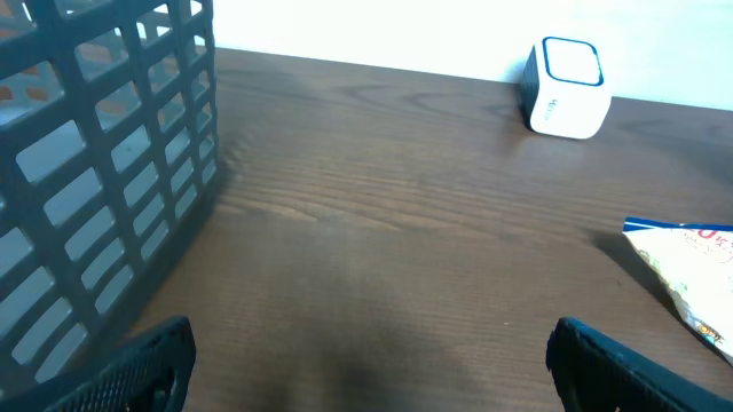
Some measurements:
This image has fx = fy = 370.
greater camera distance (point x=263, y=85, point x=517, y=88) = Point x=517, y=88.
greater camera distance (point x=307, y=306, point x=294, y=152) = Point x=294, y=152.
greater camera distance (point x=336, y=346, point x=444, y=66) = Point x=444, y=66.
